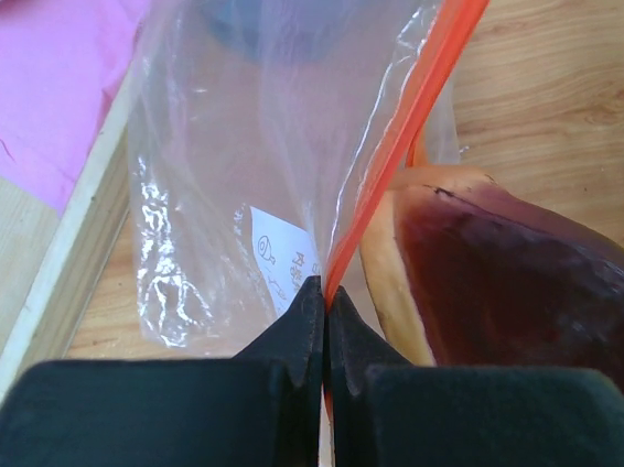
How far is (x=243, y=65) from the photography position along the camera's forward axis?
322 mm

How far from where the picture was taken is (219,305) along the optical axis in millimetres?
318

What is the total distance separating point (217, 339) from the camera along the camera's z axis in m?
0.32

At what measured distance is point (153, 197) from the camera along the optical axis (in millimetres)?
326

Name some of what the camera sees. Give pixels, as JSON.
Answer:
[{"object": "clear zip-top bag", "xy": [234, 181]}]

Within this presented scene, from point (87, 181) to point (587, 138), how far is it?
37.1 cm

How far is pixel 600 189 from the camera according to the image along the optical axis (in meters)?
0.32

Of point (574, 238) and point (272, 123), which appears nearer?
point (574, 238)

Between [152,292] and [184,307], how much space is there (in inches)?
1.18

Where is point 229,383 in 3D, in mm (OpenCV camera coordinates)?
(-6, 12, 34)

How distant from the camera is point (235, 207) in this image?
0.32 m

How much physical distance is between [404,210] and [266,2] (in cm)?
26.3

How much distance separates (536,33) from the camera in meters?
0.33

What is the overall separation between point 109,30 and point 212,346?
0.26 metres

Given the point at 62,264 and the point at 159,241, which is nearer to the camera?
the point at 62,264

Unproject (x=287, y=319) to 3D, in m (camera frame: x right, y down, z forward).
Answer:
(-0.006, 0.021, 0.106)

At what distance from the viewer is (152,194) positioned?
32.6cm
